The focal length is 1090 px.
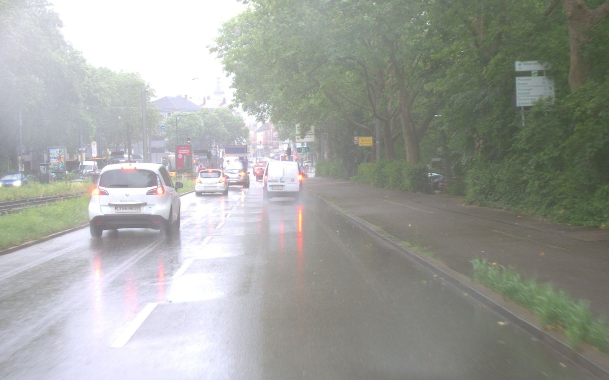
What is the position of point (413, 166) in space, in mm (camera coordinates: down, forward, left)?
(-1023, 55332, -5673)

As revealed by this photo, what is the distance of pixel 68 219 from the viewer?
26.5m

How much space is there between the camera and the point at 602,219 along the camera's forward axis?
72.2ft

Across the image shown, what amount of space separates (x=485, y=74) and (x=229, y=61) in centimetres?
3396

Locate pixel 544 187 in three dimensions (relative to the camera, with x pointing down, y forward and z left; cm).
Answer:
(4, 2723, -607)

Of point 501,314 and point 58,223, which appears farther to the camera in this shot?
point 58,223

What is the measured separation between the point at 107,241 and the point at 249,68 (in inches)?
1672

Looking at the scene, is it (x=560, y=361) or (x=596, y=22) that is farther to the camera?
(x=596, y=22)

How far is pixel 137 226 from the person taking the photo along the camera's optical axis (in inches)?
926

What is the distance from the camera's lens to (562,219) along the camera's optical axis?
24223 millimetres

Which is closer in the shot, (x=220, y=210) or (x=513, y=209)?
(x=513, y=209)

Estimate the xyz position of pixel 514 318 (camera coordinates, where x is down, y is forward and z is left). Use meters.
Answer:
(1.30, 10.69, -2.08)

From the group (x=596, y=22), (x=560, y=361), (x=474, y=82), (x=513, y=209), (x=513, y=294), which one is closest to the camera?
(x=560, y=361)

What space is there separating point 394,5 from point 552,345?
37.7 meters

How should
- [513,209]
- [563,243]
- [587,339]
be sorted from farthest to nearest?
[513,209] > [563,243] > [587,339]

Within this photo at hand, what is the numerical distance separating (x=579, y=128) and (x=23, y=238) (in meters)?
11.9

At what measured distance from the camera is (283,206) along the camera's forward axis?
1853 inches

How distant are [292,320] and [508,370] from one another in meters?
3.14

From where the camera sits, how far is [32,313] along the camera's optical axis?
11493 mm

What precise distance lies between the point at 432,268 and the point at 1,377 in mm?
9269

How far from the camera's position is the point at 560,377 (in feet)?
30.3

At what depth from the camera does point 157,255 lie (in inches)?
916

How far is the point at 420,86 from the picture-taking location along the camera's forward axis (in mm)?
54390
